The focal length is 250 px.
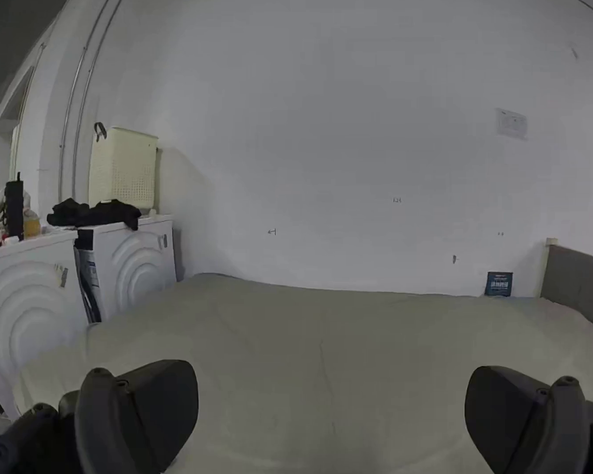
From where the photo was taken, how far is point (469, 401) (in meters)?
0.069

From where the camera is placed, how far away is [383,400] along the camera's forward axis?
0.453m

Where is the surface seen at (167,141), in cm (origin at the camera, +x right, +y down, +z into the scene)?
(-85.9, -62.1, 145.8)

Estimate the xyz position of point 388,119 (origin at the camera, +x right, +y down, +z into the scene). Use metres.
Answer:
(0.446, -0.604, 1.125)

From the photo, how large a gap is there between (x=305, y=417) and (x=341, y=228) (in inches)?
37.25

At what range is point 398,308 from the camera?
94.5 centimetres

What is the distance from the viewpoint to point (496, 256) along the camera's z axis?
1.051 metres

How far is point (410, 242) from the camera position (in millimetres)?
1169

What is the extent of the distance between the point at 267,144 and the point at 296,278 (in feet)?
2.415

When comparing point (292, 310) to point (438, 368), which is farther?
point (292, 310)

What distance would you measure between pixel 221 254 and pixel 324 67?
119.9cm

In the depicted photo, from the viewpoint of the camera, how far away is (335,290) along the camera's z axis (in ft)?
3.893

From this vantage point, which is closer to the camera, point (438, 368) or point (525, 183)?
point (438, 368)

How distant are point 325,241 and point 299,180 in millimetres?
341

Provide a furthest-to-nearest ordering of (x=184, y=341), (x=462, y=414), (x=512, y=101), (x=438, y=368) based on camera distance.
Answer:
(x=512, y=101)
(x=184, y=341)
(x=438, y=368)
(x=462, y=414)

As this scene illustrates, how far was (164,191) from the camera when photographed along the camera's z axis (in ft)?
4.926

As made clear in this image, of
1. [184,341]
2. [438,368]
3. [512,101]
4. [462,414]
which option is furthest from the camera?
[512,101]

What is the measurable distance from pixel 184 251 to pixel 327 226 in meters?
0.924

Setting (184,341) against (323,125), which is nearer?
(184,341)

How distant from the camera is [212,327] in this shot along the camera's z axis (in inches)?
31.26

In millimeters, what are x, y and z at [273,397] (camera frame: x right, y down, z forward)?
(-64, 356, 486)

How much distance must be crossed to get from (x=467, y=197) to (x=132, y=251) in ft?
5.525

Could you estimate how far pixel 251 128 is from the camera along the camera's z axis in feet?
4.297
